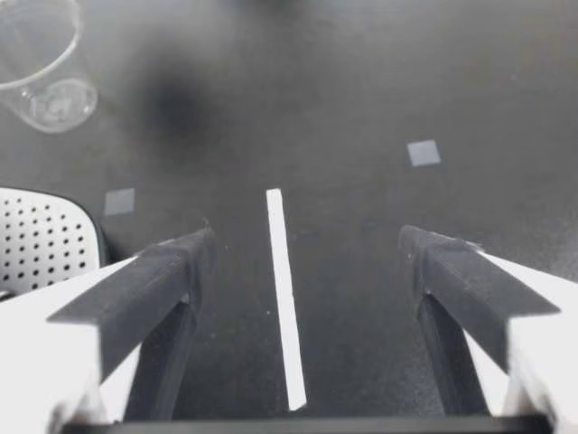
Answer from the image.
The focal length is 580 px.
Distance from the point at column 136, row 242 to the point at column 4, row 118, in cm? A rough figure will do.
16 centimeters
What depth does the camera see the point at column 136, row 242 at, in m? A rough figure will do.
0.37 meters
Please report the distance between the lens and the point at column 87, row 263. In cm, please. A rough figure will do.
33 centimeters
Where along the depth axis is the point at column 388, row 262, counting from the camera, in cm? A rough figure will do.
35 centimeters
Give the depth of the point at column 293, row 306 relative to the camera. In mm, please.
341 millimeters
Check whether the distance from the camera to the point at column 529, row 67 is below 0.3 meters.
no
